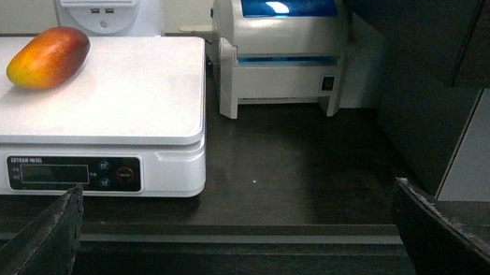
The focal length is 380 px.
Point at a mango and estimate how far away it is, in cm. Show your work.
Pixel: (56, 52)
Opposite edges: (31, 40), (68, 79)
Span in pixels = sqrt((68 - 31)^2 + (79 - 40)^2) = 54 px
Real span ≈ 5.9 cm
Depth = focal length * real span / span in pixels = 380 * 5.9 / 54 = 41.5 cm
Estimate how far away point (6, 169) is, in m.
0.372
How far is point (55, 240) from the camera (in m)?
0.082
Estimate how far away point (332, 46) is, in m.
0.495
